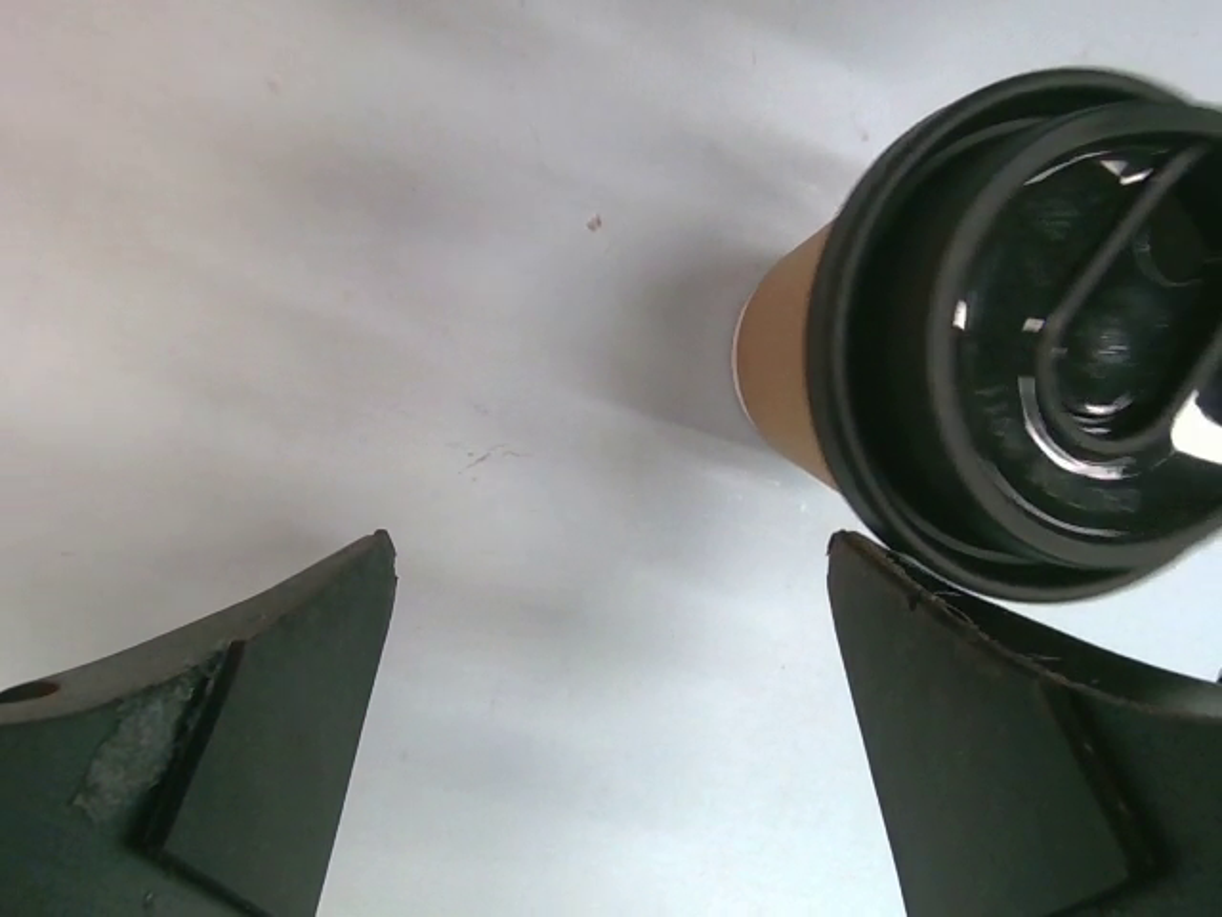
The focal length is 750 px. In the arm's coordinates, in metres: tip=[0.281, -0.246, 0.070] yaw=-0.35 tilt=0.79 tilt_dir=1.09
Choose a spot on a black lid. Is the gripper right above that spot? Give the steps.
Black lid: pixel (1016, 342)
Where the gripper would land: (584, 505)
Gap right in the image: about 0.059 m
Gap up in the image: about 0.039 m
Image right, in the arm's axes = (cos(yaw), sin(yaw)) = (cos(-0.35), sin(-0.35)) = (0.939, -0.343)
Image up, in the arm's axes = (-sin(yaw), cos(yaw)) = (0.343, 0.939)
Move = gap right * image right + gap up * image up = 0.059 * (0.939, -0.343) + 0.039 * (0.343, 0.939) = (0.069, 0.016) m
Goal = tip + move = (0.281, -0.246) + (0.069, 0.016) = (0.350, -0.230) m
Distance to move = sqrt(0.069^2 + 0.016^2) = 0.071 m
Lined up (within 0.02 m)? 0.071 >= 0.02, so no
